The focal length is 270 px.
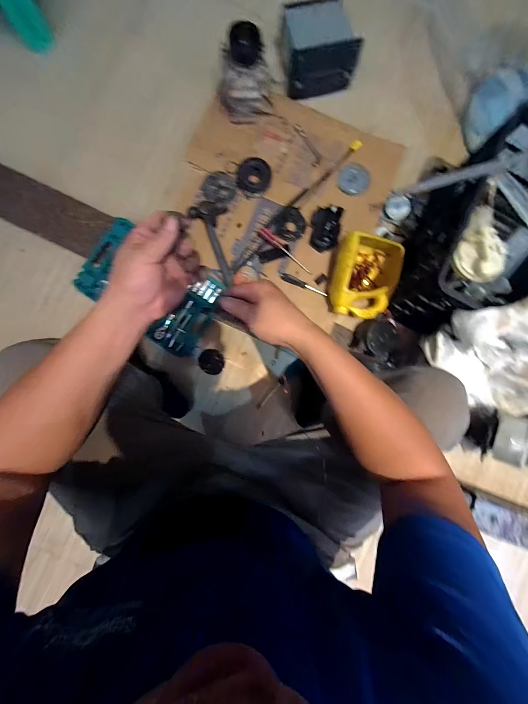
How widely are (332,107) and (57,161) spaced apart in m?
1.061

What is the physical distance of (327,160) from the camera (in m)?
0.863

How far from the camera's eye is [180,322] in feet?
2.597

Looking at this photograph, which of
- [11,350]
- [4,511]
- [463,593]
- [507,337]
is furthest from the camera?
[507,337]

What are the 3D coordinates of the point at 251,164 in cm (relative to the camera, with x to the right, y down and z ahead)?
(-3.9, -56.6, 81.5)

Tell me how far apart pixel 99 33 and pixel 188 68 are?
0.320 metres

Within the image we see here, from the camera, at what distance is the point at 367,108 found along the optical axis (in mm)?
923

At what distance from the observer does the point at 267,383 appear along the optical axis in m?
0.821

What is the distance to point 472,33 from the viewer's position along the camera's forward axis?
101.4 centimetres

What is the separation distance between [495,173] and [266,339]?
0.687 meters

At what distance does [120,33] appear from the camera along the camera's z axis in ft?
3.253

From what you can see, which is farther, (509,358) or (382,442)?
(509,358)

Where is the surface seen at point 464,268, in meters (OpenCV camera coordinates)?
(0.468, -0.196, 0.628)

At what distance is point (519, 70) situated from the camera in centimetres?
91.9

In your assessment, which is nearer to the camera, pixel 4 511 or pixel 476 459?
pixel 4 511

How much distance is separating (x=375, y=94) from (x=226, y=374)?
3.527 ft

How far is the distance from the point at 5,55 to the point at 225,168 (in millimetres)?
832

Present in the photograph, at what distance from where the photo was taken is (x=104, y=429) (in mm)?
380

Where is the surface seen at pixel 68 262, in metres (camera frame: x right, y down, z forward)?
(-0.638, -0.293, 0.880)

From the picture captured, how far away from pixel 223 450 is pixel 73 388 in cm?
26.4

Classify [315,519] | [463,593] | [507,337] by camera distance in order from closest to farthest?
[463,593] < [315,519] < [507,337]

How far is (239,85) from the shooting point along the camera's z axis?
75.8 cm

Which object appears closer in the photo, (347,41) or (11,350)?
(11,350)
